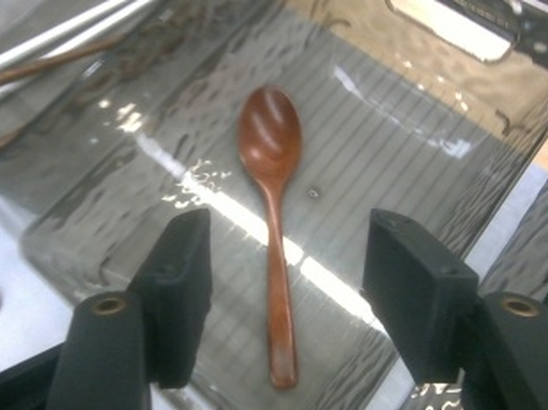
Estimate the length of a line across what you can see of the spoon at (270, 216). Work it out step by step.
Actual span ≈ 16.6 cm
Endpoints: (270, 87), (270, 361)
Span in the image = 361 − 87 = 274 px
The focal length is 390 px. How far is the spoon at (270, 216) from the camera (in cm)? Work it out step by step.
Depth = focal length × actual span / span in the image = 390 × 16.6 / 274 = 23.6 cm
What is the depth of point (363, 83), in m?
0.27
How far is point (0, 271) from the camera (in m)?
0.24
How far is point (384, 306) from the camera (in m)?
0.09
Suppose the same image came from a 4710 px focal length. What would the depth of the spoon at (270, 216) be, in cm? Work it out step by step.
Depth = focal length × actual span / span in the image = 4710 × 16.6 / 274 = 285.4 cm
